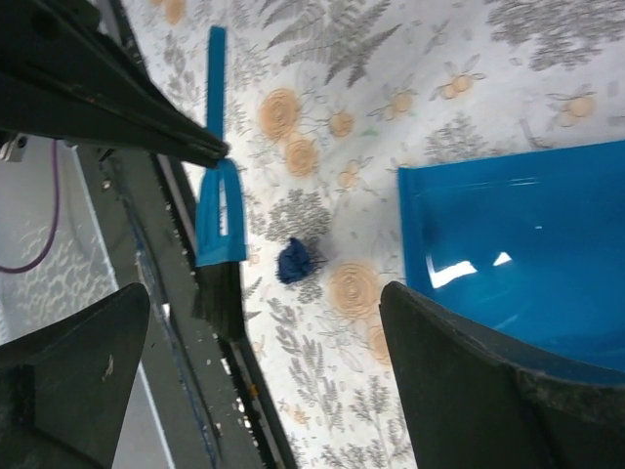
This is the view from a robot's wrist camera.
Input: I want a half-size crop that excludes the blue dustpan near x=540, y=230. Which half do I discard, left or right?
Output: right
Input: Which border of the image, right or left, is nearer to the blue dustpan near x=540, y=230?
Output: right
